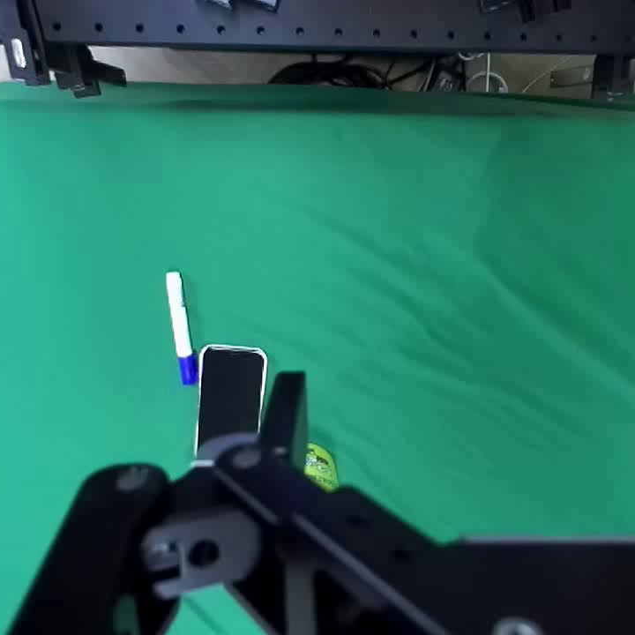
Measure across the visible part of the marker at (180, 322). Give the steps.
Physical size: about 13.3 cm
Edges: (170, 271), (192, 384)
Size in pixels = sqrt((192 - 170)^2 + (384 - 271)^2) = 115 px
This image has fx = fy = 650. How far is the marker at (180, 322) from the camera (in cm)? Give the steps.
Distance from the camera = focal length * physical size / size in pixels = 650 * 13.3 / 115 = 75.2 cm
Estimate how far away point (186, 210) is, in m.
0.681
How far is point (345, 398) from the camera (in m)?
0.775
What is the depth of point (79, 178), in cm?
65.9
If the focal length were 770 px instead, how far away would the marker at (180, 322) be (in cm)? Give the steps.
Distance from the camera = focal length * physical size / size in pixels = 770 * 13.3 / 115 = 89.1 cm
